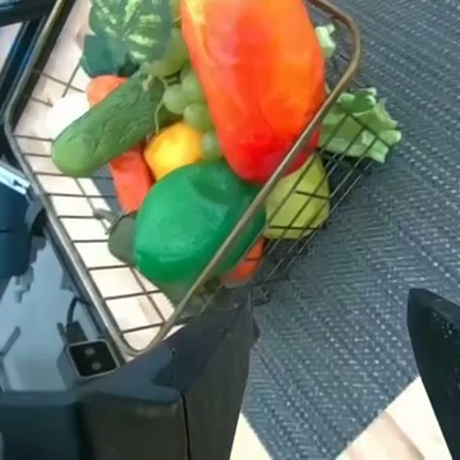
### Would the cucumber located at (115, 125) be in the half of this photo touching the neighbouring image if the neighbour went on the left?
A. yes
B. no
A

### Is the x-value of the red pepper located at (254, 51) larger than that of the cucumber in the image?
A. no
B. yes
B

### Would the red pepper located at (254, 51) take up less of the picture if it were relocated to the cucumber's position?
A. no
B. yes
B

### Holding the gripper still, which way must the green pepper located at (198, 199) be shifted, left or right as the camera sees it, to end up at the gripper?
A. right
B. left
A

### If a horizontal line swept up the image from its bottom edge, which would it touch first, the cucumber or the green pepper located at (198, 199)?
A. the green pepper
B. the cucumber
A

